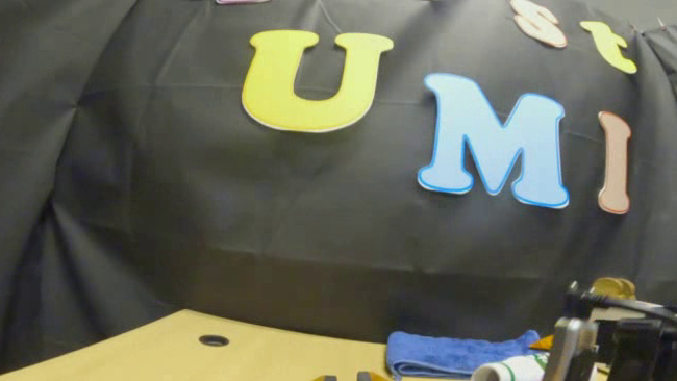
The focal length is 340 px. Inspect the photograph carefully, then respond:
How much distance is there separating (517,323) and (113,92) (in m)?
1.196

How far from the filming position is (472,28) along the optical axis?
801 millimetres

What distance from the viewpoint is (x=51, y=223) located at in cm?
60.9

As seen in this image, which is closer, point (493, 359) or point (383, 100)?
point (493, 359)

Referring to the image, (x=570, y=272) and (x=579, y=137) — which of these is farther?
(x=579, y=137)

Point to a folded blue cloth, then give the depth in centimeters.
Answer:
(448, 355), 51.2 centimeters

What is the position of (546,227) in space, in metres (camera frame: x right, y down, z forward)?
(0.477, 0.080, 0.655)

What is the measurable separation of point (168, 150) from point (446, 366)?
2.514 feet

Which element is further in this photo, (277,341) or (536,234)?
(536,234)

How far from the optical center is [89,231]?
0.649 metres

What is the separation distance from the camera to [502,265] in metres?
0.643

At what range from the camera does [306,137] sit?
0.716 meters

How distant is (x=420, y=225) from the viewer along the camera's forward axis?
67.0 cm

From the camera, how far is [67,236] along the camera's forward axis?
618 millimetres

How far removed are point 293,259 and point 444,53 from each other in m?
0.689

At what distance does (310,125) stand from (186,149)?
0.286 m

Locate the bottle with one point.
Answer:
[505, 379]

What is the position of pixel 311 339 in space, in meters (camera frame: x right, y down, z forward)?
(-0.056, 0.350, 0.625)

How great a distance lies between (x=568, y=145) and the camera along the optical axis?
2.298ft
